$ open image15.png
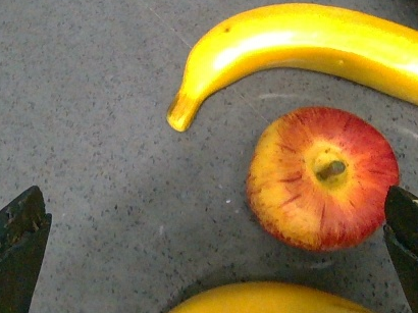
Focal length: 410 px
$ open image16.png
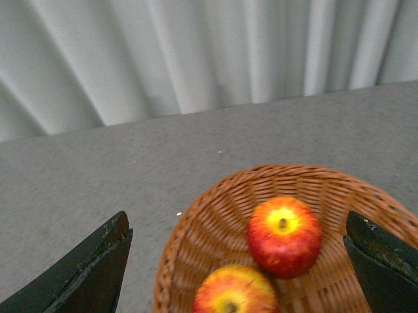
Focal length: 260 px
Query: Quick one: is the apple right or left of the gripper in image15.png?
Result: right
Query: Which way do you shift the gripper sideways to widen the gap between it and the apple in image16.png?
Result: left
